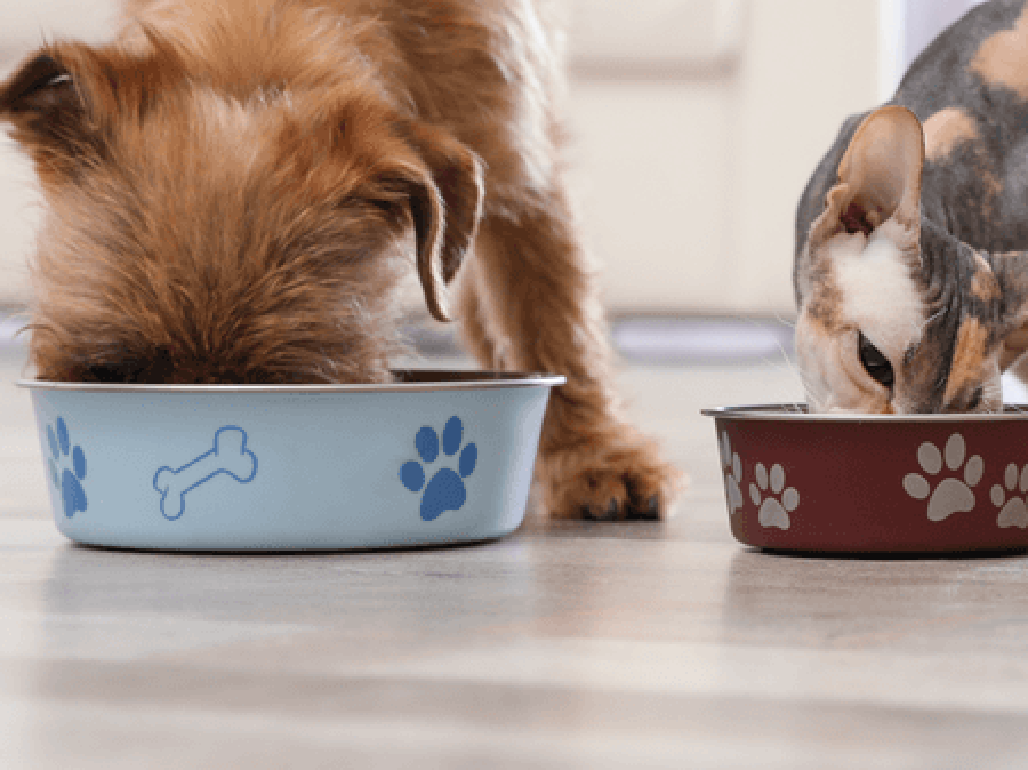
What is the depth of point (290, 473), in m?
1.792
